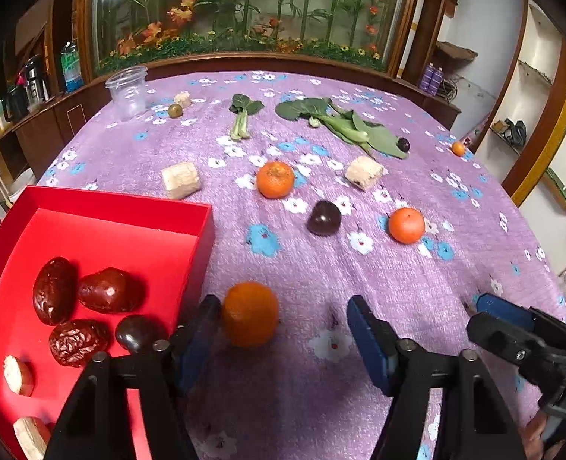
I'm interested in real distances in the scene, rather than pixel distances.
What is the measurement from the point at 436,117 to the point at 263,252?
168.7 centimetres

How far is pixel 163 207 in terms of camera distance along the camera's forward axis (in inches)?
5.57

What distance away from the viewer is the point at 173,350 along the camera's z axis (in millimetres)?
68

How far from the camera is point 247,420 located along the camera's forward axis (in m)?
0.092

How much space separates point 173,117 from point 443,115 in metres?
1.686

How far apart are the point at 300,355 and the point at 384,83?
1542mm

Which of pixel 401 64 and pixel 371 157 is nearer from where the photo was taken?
pixel 371 157

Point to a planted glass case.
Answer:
(248, 21)

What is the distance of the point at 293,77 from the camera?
19.23 inches

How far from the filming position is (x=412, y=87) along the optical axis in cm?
109.1

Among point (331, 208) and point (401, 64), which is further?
point (401, 64)

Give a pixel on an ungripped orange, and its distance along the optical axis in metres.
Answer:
(250,313), 0.104 metres

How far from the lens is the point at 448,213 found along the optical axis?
0.230 meters

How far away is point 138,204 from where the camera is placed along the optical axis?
0.140 m

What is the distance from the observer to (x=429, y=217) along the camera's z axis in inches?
8.57

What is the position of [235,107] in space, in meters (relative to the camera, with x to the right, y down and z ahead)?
(-0.072, -0.187, 0.309)

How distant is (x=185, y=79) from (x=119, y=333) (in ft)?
1.905

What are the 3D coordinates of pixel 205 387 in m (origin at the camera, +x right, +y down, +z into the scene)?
(-0.044, 0.087, 0.101)

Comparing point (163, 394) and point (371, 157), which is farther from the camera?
point (371, 157)
